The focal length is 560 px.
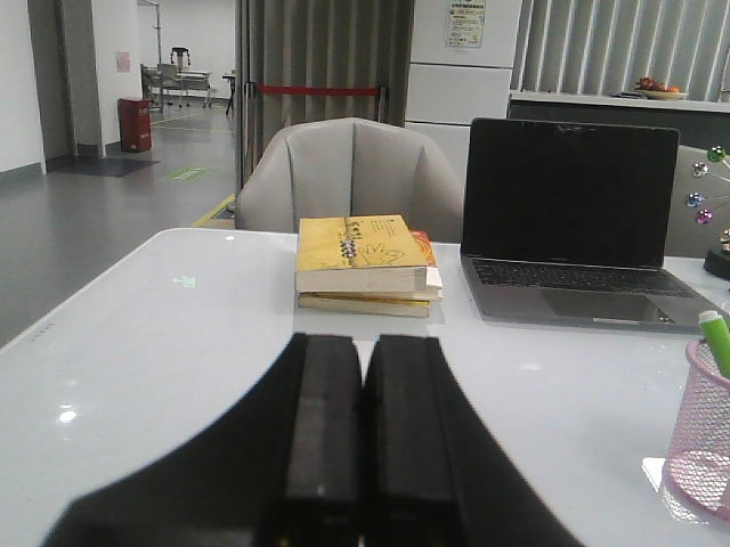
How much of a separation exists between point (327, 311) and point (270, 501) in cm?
58.6

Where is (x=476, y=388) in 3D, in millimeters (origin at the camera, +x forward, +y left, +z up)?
(512, -101, -128)

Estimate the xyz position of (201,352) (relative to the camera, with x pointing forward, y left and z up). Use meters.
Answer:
(0.550, 0.161, -0.102)

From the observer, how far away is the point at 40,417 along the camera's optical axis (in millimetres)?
442

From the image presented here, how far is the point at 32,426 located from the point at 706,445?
479 mm

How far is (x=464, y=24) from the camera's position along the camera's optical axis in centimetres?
304.3

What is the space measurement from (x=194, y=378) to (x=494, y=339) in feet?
1.016

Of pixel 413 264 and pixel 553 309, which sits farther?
pixel 553 309

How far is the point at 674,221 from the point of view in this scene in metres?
1.005

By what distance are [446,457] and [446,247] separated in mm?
828

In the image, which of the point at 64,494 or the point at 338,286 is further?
the point at 338,286

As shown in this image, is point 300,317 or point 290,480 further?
point 300,317

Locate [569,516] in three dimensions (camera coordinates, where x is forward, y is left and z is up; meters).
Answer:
(0.368, -0.133, -0.175)

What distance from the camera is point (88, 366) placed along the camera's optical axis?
51.8 centimetres

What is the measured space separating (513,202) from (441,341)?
1.031 ft

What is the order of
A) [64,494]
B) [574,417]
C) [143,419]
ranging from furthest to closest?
1. [574,417]
2. [143,419]
3. [64,494]

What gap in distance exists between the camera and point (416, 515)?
0.069 metres

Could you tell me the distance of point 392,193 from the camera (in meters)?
1.186

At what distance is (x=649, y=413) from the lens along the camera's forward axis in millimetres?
486

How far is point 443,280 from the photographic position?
2.494ft

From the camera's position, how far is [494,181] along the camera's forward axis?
820 mm

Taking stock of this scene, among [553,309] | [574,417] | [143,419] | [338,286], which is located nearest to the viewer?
[143,419]

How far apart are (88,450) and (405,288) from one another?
1.105 feet
